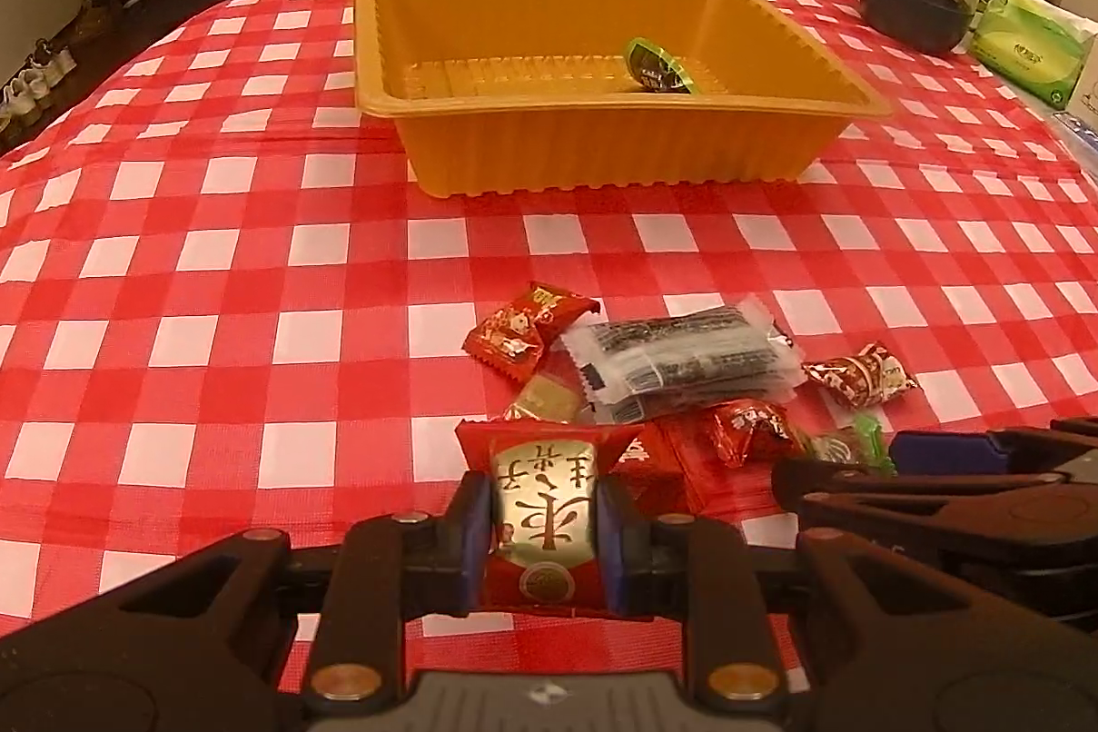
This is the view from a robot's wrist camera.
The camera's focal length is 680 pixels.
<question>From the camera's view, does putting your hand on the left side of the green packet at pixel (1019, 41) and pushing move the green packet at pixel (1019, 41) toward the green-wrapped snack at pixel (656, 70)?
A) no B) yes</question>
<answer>A) no</answer>
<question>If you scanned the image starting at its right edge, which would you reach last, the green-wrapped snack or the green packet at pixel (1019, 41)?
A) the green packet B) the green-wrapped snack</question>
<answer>B) the green-wrapped snack</answer>
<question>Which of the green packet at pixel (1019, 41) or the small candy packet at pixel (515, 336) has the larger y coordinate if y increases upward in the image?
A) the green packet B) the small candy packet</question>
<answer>A) the green packet</answer>
